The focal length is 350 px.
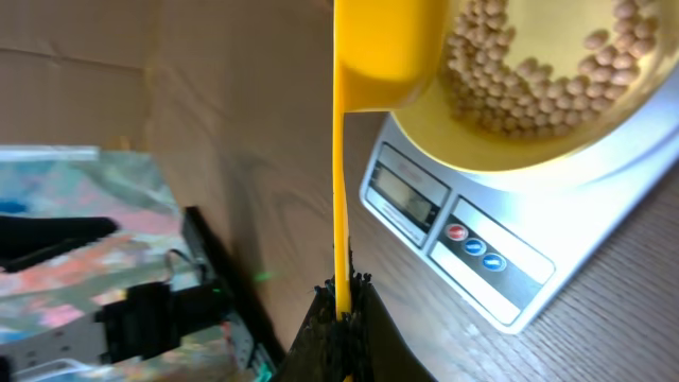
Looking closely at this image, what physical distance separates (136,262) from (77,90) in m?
0.567

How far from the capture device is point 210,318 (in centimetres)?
47.4

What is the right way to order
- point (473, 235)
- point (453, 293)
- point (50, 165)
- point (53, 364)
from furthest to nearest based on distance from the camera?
point (50, 165) → point (53, 364) → point (453, 293) → point (473, 235)

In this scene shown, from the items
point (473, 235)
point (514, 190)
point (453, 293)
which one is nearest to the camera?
point (514, 190)

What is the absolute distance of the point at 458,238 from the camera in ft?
0.739

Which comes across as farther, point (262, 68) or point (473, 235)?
point (262, 68)

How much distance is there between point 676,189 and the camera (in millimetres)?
161

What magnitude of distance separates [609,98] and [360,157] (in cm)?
19.5

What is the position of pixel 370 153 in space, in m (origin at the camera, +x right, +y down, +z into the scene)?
(0.030, -0.032, 0.303)

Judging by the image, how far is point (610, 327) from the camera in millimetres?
183

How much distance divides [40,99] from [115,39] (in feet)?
0.643

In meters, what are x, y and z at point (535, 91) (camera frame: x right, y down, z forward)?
(0.095, -0.046, 0.162)

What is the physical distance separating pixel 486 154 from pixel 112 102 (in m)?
0.878

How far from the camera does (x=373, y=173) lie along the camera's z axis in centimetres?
27.7

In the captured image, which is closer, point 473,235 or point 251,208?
point 473,235

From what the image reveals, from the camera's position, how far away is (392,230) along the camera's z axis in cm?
27.1

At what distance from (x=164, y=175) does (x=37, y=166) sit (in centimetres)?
30.2

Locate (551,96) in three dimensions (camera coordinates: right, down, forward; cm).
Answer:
(9.9, -4.3, 15.7)

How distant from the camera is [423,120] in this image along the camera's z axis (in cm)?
17.9

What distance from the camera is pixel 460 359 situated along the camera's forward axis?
0.822 ft

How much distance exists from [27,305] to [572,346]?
1.267 m

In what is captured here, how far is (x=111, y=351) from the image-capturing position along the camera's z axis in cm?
39.2

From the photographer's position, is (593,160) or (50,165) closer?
(593,160)
